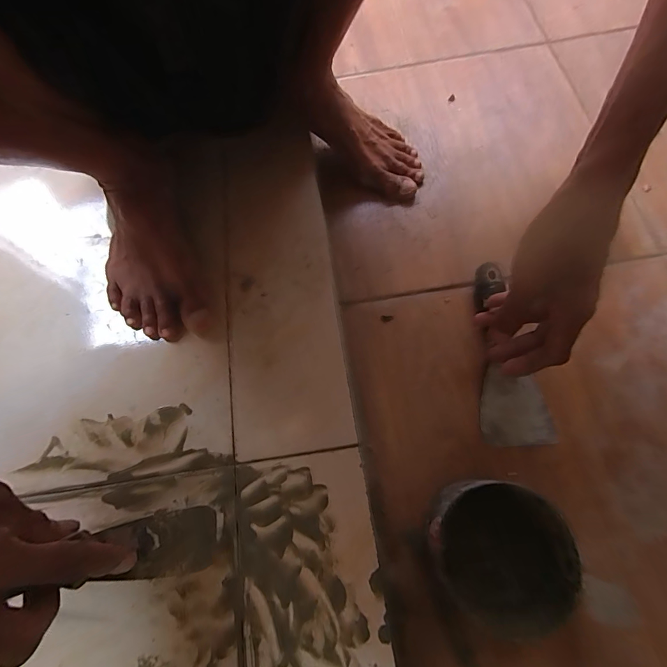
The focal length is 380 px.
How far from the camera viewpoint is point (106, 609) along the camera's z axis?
1.054 ft

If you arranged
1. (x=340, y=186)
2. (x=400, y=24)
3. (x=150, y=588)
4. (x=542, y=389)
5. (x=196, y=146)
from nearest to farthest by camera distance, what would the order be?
(x=150, y=588), (x=542, y=389), (x=196, y=146), (x=340, y=186), (x=400, y=24)

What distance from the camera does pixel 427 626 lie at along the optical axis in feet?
1.121

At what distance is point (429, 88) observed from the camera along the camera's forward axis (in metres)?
0.583

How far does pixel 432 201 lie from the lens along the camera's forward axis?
1.667 ft

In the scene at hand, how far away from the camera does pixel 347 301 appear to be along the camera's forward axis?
0.462 m

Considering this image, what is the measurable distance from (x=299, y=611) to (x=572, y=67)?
79.3cm

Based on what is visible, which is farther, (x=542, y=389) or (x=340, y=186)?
(x=340, y=186)

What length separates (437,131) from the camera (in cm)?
55.0

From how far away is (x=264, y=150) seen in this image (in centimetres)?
47.6

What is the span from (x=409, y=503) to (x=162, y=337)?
30.8cm

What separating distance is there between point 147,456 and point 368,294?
0.294 metres

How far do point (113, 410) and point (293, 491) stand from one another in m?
0.205

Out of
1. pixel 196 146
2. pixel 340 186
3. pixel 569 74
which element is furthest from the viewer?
pixel 569 74

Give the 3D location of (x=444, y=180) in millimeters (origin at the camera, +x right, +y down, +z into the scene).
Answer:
(152, -211, 520)

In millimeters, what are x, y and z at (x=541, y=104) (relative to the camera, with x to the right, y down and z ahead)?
(303, -335, 552)

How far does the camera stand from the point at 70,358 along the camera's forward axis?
42.0 cm

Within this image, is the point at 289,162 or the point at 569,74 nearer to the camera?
the point at 289,162

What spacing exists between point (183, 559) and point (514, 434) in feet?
1.061

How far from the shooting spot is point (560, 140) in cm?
52.2

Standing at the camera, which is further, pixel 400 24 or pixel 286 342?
pixel 400 24

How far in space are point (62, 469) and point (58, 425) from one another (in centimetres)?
4.8

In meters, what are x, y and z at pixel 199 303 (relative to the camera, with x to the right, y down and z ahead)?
(-0.146, -0.033, 0.412)
